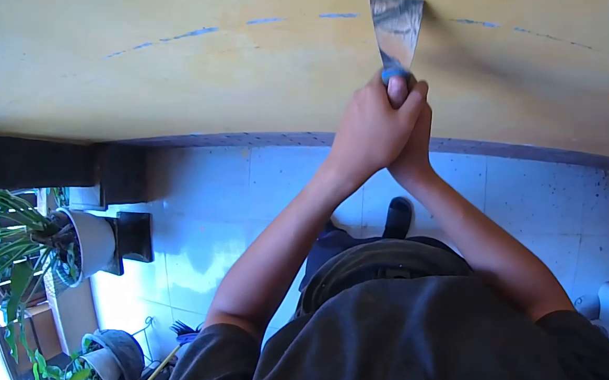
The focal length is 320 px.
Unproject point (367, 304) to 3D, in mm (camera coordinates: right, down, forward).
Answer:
(66, 127, 336)

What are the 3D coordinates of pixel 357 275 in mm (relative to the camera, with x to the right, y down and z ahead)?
(71, 118, 424)

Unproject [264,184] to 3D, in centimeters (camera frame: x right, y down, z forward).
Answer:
(-20.6, -2.8, 162.6)

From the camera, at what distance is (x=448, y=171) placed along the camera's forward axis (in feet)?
4.47

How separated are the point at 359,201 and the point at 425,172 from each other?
1.13 meters

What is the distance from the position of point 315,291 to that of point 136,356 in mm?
1895

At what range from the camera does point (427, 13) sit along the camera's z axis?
0.863 ft

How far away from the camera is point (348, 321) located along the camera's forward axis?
30.7cm

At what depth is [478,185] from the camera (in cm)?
133.0

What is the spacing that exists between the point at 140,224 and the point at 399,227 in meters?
1.49

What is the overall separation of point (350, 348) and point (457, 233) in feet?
0.64

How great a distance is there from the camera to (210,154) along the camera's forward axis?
171.3 cm

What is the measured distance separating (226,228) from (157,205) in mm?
511

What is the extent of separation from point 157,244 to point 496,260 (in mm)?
1957

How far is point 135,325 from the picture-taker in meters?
1.89

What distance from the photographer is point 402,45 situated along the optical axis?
288 millimetres

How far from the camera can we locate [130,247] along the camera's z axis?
1768mm

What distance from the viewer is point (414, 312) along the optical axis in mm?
296
